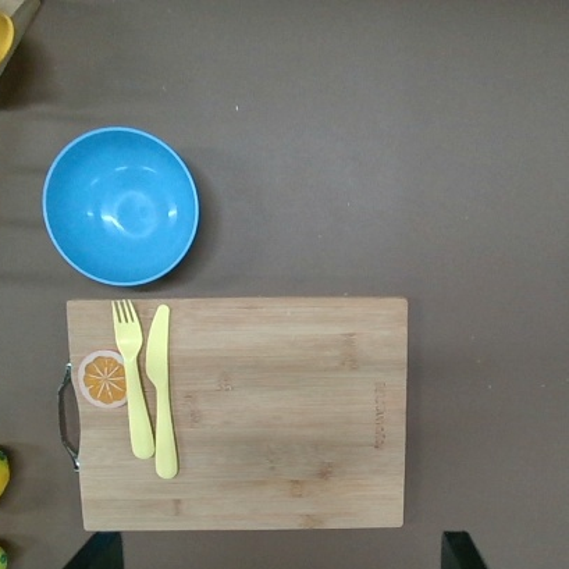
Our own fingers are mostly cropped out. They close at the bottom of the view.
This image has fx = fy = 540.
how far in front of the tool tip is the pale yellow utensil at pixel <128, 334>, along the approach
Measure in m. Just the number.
0.357
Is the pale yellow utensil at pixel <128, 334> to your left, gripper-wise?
yes
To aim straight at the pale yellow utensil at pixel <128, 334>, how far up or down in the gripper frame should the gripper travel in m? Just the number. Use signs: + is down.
-0.036
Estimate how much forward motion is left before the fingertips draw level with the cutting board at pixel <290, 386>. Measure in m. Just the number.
0.367
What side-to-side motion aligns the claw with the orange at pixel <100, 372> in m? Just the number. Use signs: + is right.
-0.201
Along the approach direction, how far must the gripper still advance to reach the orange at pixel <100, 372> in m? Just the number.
0.361
